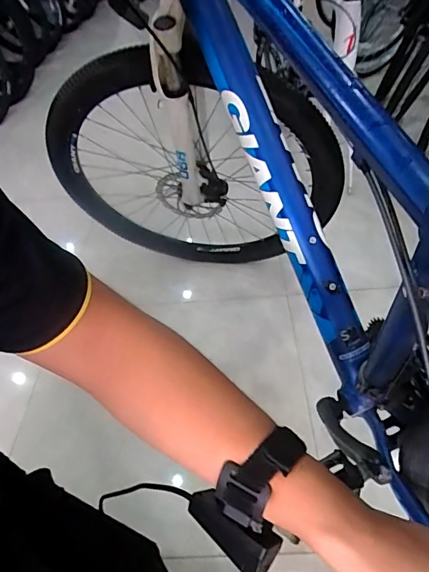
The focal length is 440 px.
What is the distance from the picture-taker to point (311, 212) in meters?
0.575

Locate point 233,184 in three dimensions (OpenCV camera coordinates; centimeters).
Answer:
(4.3, -23.6, 103.0)

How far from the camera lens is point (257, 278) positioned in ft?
4.101

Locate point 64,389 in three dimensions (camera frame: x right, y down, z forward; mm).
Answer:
(-310, 214, 911)

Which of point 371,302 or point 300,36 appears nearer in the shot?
point 300,36

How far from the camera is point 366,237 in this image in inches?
55.23

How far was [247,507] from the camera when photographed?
0.973ft

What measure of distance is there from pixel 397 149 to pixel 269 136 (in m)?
0.273

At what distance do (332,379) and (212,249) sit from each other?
1.693 feet

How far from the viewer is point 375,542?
260 millimetres

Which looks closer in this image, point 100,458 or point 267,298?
point 100,458

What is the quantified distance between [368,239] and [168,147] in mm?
743

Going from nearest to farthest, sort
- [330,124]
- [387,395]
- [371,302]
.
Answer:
[387,395] → [330,124] → [371,302]

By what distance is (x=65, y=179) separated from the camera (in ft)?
3.426

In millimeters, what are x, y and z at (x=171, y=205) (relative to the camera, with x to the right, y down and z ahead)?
(-107, -199, 1090)

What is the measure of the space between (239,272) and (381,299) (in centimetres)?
39.3

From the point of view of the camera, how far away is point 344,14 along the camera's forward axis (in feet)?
4.057

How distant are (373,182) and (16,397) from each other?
0.826 meters

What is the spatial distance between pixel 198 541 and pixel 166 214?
0.733 metres

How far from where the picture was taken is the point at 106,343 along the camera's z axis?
358mm

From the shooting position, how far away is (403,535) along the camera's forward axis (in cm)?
26.8

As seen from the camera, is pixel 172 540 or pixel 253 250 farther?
pixel 253 250

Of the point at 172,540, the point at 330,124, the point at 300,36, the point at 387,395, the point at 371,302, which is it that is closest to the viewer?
the point at 300,36
